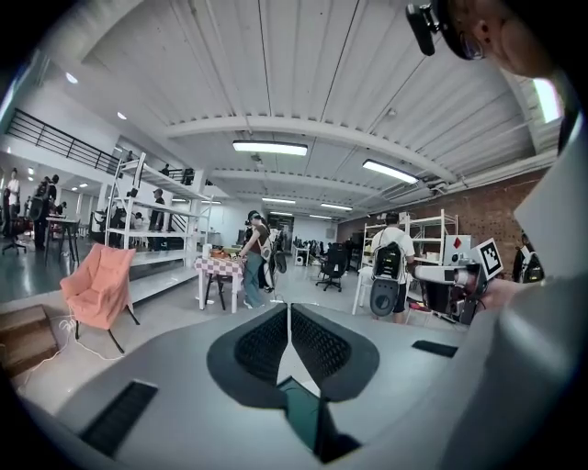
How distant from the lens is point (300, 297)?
2.56m

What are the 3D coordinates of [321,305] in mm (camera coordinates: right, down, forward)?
(553, 1272, 2306)

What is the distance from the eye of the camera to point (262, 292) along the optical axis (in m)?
2.63

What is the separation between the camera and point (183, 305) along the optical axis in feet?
5.32

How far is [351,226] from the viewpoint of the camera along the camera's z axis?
16.669 feet

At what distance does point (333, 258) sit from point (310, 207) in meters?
2.39

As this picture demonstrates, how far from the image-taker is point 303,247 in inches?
195.39

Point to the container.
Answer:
(302, 417)

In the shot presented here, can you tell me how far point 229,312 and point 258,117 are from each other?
2859 millimetres

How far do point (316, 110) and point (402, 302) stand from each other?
2.71 m

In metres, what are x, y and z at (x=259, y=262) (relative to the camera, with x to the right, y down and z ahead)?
(-0.452, 0.400, 1.979)

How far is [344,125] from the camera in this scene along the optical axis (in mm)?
1627

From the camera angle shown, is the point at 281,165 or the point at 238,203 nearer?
the point at 281,165

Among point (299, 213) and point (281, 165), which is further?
point (299, 213)

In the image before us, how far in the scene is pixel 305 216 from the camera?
16.648ft

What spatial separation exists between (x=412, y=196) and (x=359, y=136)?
278.1 centimetres

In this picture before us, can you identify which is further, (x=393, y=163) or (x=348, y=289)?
(x=348, y=289)

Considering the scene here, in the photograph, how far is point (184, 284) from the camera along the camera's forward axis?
230.4 cm
